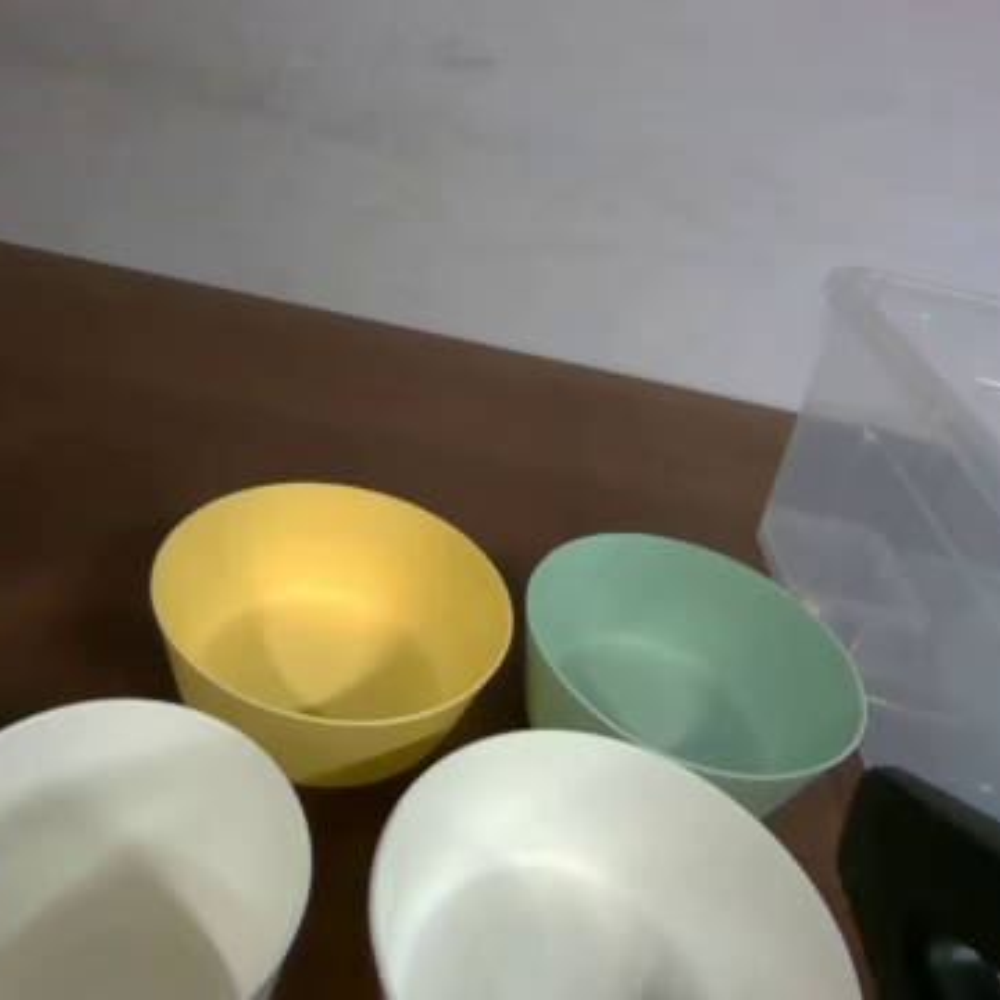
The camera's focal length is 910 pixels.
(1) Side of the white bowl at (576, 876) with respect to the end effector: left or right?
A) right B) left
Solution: A)
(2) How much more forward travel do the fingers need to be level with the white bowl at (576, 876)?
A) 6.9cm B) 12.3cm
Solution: B)
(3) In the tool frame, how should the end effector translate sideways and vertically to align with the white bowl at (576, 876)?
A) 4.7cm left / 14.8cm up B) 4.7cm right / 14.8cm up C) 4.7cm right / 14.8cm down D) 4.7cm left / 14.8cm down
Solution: C)
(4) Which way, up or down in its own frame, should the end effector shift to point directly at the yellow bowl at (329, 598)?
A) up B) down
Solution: B)
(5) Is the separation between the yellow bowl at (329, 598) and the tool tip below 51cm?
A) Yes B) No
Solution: A)
